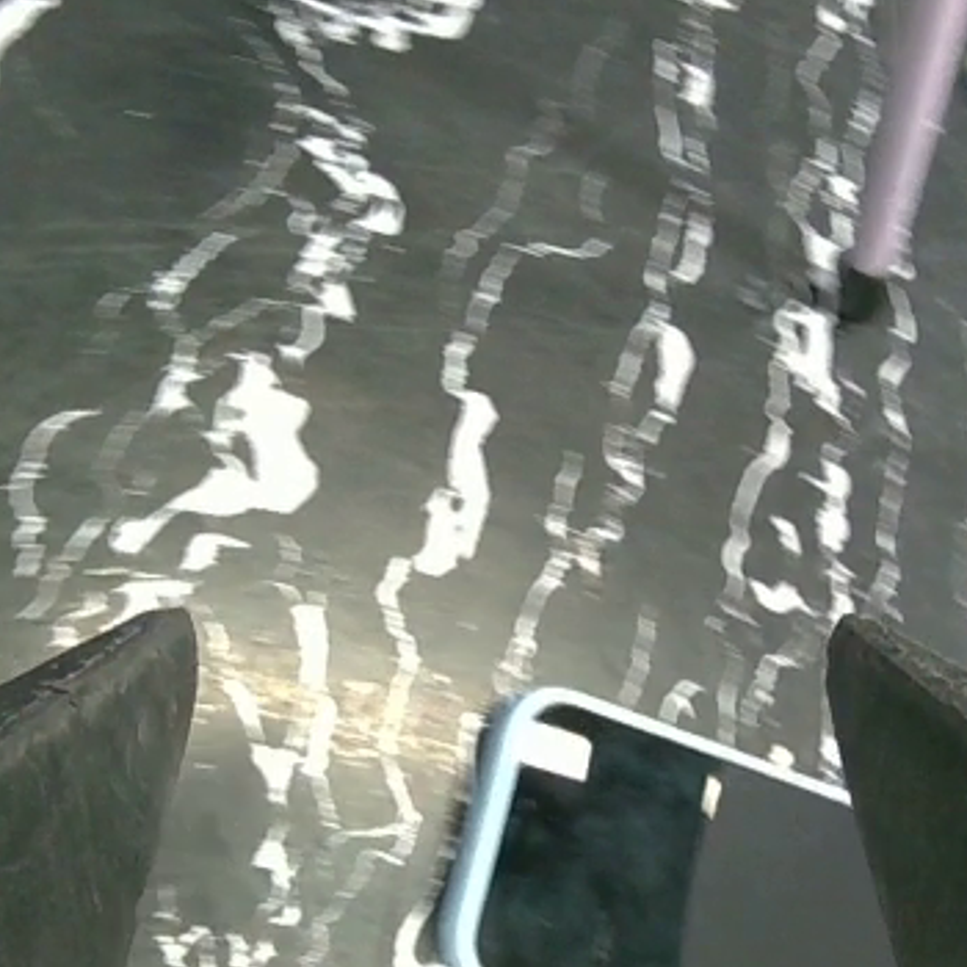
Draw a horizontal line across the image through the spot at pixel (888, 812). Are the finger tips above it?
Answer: Yes.
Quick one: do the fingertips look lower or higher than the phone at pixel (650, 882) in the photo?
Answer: The fingertips are higher in the photo.
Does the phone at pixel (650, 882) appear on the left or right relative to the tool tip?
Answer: Relative to the end effector, the phone at pixel (650, 882) falls on the right.
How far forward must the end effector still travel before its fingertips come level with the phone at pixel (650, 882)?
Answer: Ignoring sideways offset, the phone at pixel (650, 882) is ahead of the fingertips along the tool axis by 0.023 meters.
